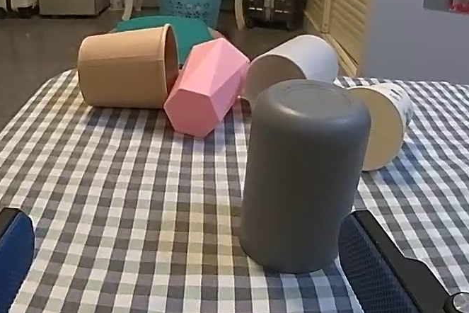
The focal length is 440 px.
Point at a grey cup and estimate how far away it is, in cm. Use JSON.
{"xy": [304, 175], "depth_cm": 21.8}
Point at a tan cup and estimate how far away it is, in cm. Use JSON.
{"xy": [129, 65], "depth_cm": 40.2}
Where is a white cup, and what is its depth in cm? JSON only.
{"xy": [291, 64], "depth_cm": 39.2}
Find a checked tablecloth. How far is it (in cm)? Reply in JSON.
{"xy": [131, 214], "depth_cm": 29.3}
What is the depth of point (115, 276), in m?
0.239
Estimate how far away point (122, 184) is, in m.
0.323
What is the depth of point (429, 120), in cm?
42.5
